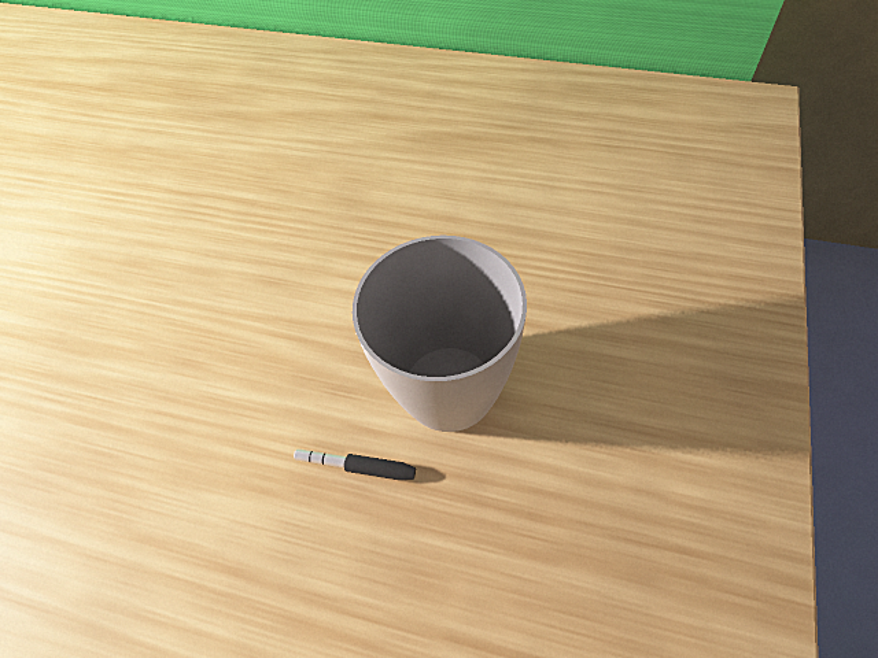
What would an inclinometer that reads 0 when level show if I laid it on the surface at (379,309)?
84°
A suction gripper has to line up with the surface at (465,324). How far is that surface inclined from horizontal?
78°
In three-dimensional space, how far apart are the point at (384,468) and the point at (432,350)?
8 cm
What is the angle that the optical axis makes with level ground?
58°
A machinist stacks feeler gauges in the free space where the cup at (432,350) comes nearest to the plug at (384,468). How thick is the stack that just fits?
2 cm
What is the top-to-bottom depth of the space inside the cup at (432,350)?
9 cm
